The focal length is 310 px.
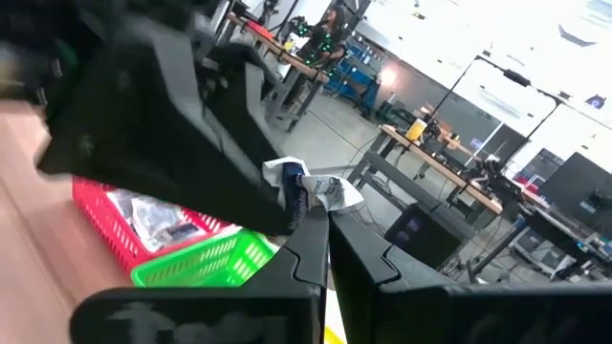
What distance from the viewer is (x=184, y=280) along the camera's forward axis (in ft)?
1.00

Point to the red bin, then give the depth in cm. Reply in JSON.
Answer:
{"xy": [143, 215], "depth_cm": 33.3}

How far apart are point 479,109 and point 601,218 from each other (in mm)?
1896

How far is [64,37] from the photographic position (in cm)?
8.8

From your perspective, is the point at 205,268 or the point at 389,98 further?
the point at 389,98

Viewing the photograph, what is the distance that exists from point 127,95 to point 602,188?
339.3 cm

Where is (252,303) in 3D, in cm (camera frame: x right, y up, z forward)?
(-0.6, -1.5, 3.5)

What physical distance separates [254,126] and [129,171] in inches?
2.41

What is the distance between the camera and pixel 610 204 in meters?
2.44

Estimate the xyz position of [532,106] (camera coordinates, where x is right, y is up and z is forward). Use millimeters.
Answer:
(2713, 739, 3665)

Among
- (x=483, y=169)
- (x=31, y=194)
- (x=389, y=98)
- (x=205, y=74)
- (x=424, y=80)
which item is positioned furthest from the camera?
(x=389, y=98)

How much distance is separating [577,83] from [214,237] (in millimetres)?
4607

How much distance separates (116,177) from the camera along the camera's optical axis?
10.9 cm

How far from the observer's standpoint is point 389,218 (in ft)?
10.81

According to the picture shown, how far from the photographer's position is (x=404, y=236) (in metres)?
2.65

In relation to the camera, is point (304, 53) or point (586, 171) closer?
point (586, 171)

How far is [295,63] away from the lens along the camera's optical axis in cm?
312.1

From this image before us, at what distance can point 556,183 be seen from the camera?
8.594 feet
